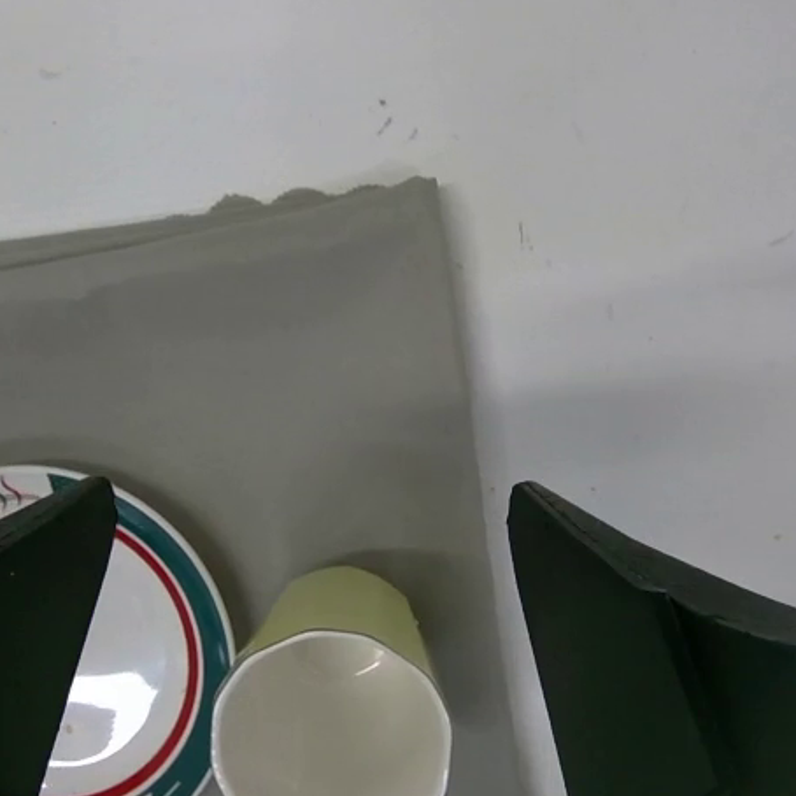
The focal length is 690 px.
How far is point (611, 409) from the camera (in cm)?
33.4
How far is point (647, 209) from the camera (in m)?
0.329
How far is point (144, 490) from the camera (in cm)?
34.2
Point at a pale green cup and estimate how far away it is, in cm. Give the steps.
Position in the image: (334, 730)
Edges: (218, 699), (440, 699)
Size in the image = 440 - 218 = 222 px
Actual size: about 7.5 cm
Distance = focal length * actual size / size in the image = 690 * 7.5 / 222 = 23.3 cm
